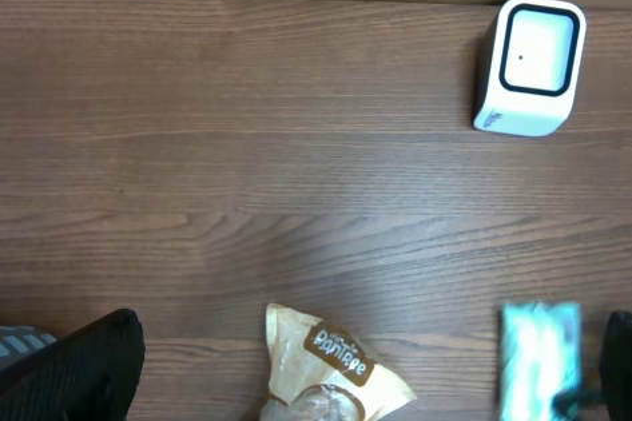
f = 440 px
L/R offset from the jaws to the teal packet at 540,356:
right: 0.178 metres
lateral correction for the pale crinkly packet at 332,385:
left
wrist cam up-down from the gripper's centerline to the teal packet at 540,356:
down: 0.281 metres
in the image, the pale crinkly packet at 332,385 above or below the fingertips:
below
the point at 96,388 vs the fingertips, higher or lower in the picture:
lower
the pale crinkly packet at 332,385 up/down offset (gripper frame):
down: 0.256 metres
